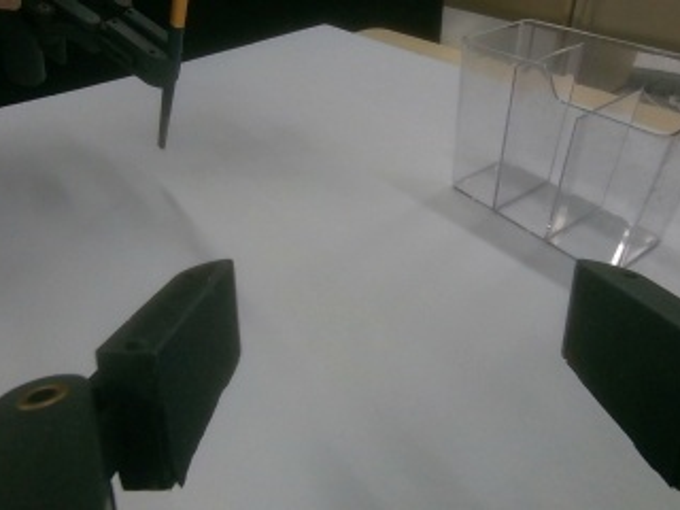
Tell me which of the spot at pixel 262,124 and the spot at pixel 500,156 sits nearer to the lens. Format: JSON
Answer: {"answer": "spot at pixel 500,156"}
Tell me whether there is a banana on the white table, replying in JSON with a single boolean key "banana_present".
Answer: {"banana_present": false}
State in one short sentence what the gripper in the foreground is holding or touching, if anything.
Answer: The gripper in the foreground is open and isn't holding or touching anything.
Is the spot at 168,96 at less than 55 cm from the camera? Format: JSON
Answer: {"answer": true}
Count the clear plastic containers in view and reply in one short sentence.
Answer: There is one clear plastic container.
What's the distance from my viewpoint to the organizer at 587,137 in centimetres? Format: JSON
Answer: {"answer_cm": 22.5}
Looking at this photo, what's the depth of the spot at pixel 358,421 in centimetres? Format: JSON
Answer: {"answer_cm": 20.3}
